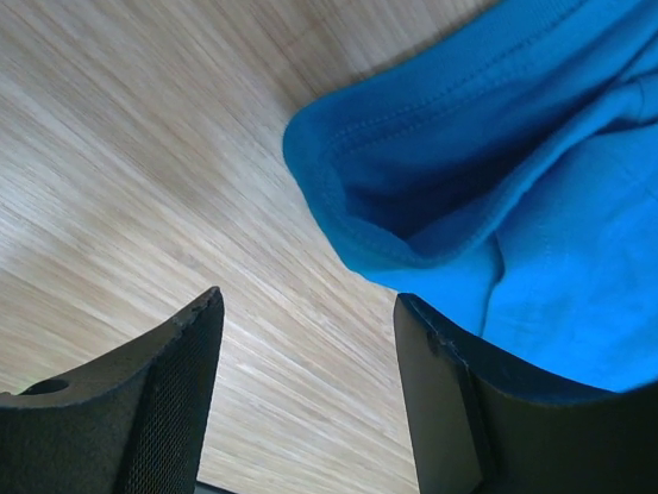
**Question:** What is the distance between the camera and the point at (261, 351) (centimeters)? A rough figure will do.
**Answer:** 23 centimetres

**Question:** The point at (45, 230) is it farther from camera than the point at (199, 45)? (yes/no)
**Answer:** yes

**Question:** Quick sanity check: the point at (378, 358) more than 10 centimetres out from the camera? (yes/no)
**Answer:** yes

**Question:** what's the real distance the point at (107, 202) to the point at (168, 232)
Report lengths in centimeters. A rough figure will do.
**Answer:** 2 centimetres

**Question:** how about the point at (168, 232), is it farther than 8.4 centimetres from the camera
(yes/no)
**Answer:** yes

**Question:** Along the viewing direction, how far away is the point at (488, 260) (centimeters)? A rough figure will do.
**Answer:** 17 centimetres

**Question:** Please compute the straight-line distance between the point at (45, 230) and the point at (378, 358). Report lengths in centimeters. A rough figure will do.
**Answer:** 16 centimetres

